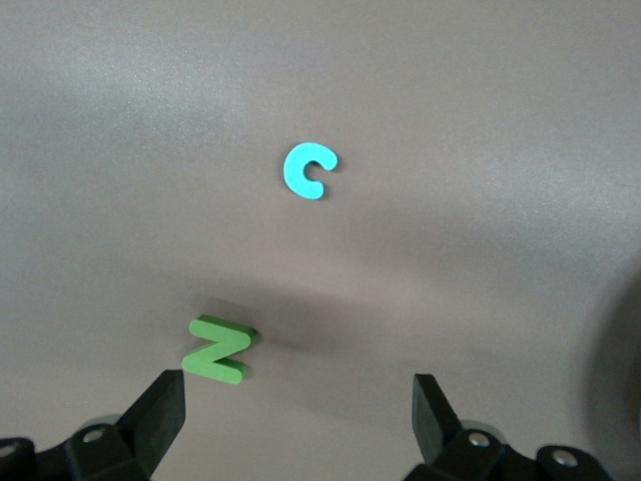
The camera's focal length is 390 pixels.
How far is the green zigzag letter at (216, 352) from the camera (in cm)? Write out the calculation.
Physical size ≈ 3.0 cm
Endpoints: (210, 376), (225, 320)
Apparent size = sqrt((225 - 210)^2 + (376 - 320)^2) = 58 px
Depth = focal length * physical size / apparent size = 390 * 3.0 / 58 = 20.2 cm
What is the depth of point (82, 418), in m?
0.22
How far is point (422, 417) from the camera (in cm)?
13.5
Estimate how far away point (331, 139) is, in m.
0.18
